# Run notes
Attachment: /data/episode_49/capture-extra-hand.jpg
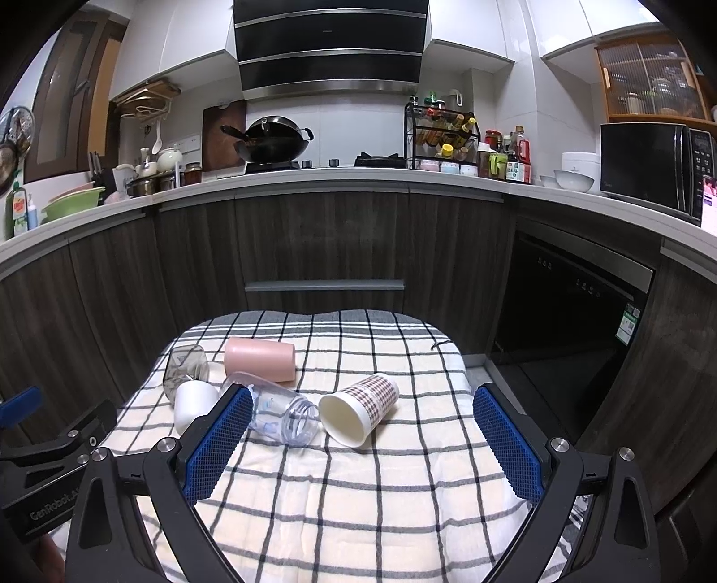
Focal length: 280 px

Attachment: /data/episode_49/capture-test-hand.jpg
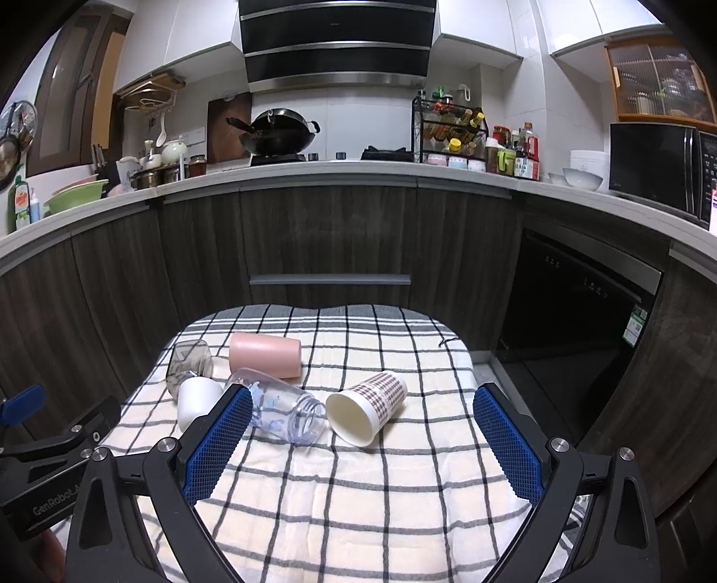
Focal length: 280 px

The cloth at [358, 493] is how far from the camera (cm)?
24.4 centimeters
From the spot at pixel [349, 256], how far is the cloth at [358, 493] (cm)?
78.1 centimeters
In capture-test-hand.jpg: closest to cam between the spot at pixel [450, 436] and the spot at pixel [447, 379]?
the spot at pixel [450, 436]
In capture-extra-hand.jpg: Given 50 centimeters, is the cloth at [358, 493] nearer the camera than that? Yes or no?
yes
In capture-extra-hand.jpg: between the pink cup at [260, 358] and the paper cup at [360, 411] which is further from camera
the pink cup
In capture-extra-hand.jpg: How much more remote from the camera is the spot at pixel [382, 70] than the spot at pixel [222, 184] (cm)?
19.7 centimeters
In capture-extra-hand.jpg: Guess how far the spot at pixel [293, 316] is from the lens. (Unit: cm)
61.7 centimeters
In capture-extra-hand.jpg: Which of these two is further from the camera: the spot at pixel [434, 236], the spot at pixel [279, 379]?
the spot at pixel [434, 236]
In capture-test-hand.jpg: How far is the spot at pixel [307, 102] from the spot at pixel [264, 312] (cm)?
118.7 centimeters
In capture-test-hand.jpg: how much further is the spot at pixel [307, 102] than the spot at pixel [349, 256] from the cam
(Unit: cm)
18.5 centimeters
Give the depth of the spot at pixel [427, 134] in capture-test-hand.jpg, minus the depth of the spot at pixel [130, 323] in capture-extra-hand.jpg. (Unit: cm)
40.0 centimeters
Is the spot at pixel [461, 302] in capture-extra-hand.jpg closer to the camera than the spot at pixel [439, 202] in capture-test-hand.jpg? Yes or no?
no
